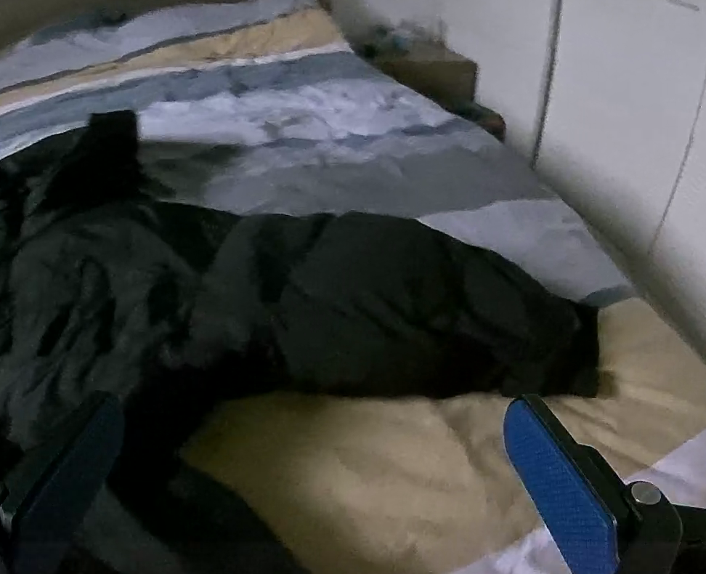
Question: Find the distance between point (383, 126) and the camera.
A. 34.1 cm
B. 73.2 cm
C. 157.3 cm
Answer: B

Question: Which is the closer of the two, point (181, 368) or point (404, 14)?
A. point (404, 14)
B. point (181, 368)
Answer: B

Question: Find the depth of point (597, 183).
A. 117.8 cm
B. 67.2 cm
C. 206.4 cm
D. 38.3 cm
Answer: A

